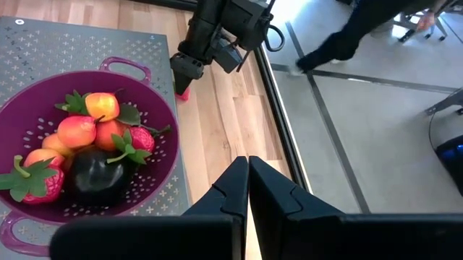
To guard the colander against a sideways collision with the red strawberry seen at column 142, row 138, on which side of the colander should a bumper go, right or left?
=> right
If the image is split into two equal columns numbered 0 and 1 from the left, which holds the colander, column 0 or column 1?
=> column 0
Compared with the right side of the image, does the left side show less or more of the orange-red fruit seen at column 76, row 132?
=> more
